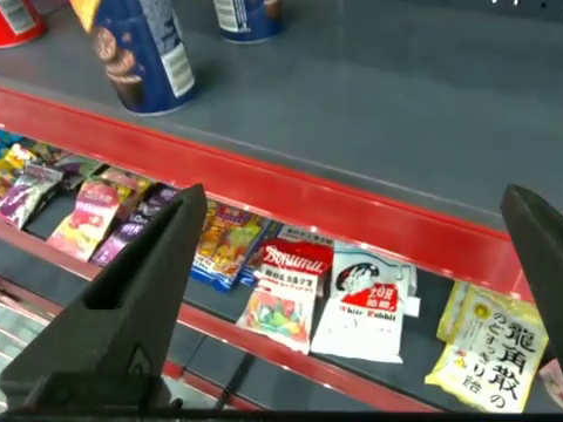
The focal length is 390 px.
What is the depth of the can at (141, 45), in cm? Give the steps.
True size ≈ 5.9 cm
Opposite edges: (105, 64), (178, 28)
Size in the image = √((178 - 105)² + (64 - 28)²) = 81 px
Depth = focal length · true size / size in the image = 390 · 5.9 / 81 = 28.4 cm
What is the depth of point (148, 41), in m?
0.27
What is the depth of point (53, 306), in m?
1.12
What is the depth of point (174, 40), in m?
0.29
